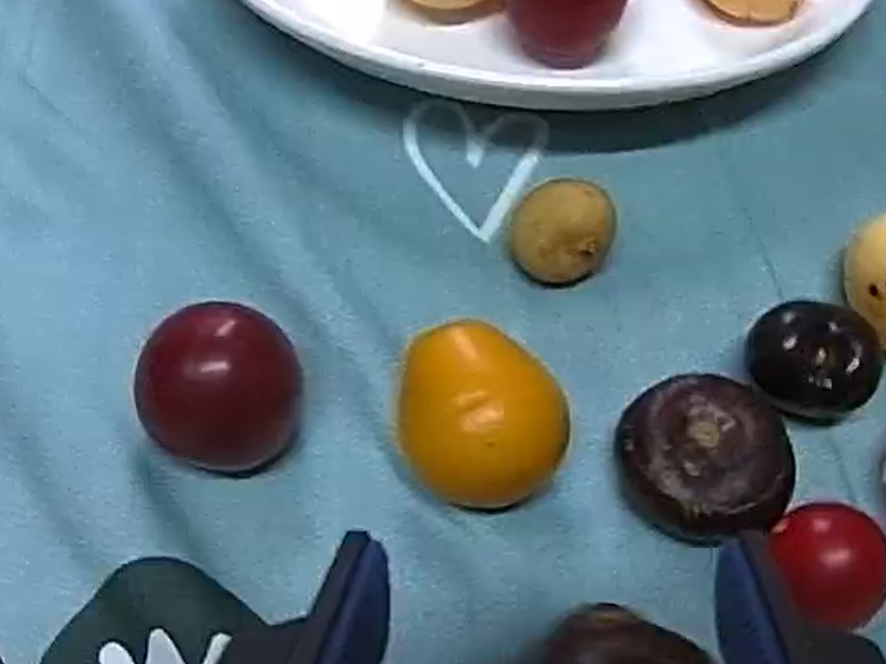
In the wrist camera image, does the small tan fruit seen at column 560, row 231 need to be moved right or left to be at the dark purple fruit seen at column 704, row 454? right
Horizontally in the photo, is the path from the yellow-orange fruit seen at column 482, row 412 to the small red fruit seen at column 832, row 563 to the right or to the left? right
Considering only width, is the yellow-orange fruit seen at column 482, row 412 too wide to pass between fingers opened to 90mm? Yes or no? No
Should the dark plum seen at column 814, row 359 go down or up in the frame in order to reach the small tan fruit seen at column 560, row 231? up
